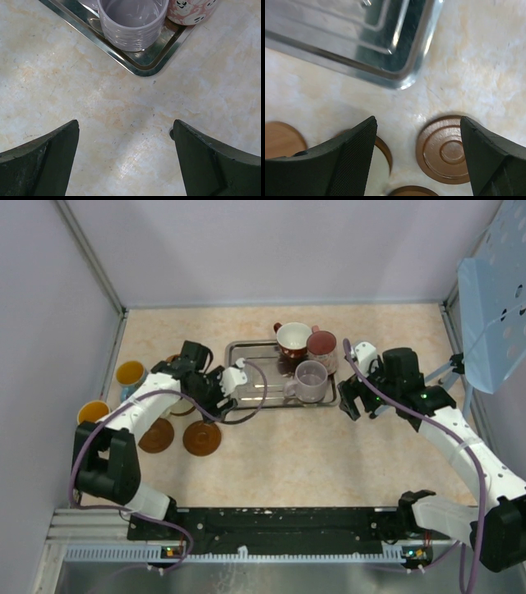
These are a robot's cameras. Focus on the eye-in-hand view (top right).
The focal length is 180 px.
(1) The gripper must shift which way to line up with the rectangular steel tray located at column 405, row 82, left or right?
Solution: left
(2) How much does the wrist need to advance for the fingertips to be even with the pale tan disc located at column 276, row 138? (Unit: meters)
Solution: 0.051 m
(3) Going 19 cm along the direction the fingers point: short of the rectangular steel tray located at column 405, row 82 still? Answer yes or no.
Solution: no
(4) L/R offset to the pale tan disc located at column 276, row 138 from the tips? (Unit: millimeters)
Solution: left 232 mm
